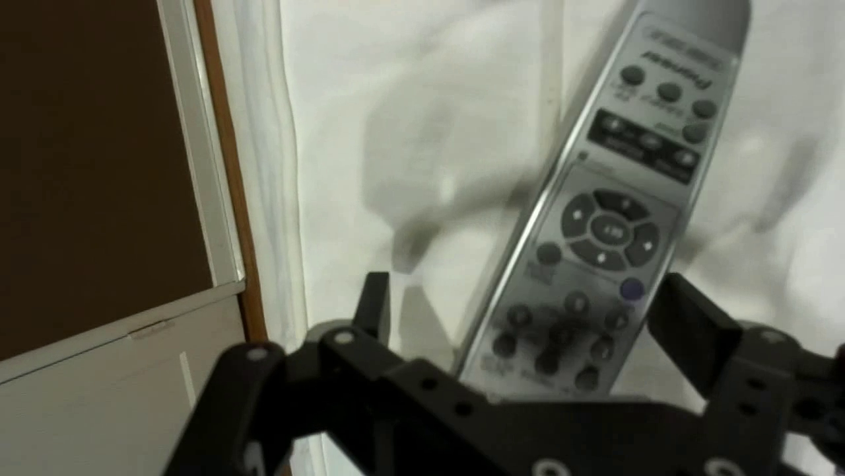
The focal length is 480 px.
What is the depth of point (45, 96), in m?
1.15
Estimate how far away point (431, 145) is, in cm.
18.5
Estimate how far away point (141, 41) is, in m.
1.32
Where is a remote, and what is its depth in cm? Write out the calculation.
Pixel: (556, 326)
Endpoints: (548, 165), (685, 228)
Apparent size = √((685 - 548)² + (228 - 165)²) = 151 px
Physical size ≈ 4.5 cm
Distance = focal length · physical size / apparent size = 480 · 4.5 / 151 = 14.3 cm
